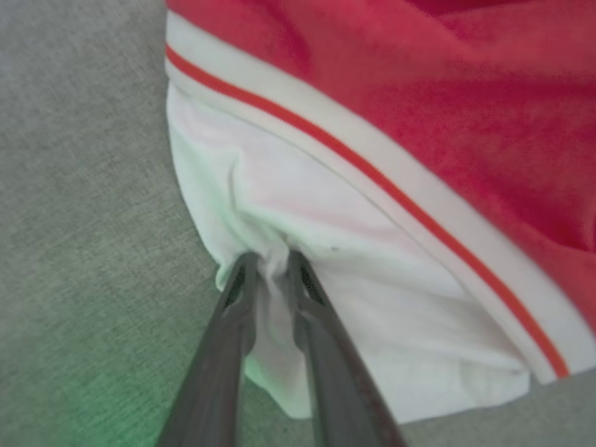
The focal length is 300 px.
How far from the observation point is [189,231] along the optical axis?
90 millimetres

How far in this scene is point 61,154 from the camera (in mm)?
86

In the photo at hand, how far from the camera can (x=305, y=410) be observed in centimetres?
9.0

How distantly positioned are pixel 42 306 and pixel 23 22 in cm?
9.0

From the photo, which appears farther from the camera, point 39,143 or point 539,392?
point 539,392

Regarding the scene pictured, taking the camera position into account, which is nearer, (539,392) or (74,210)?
(74,210)

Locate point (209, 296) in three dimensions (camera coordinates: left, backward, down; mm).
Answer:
(26, -89, 22)

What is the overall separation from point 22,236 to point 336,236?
93mm

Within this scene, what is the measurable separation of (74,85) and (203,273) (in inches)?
2.76

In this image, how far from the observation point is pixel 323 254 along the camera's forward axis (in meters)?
0.097

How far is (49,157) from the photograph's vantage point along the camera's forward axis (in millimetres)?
85

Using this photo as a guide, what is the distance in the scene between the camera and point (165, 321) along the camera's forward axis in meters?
0.086

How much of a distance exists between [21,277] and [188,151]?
0.061 meters

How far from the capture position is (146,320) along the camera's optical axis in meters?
0.085

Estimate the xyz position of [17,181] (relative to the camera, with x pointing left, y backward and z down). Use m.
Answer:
(0.083, -0.083, -0.013)

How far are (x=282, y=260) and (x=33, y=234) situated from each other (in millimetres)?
74

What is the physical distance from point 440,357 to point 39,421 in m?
0.126

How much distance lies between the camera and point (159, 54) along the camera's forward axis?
0.309 feet

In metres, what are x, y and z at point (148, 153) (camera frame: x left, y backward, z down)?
(0.045, -0.090, -0.021)

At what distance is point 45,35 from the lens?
9.0 cm
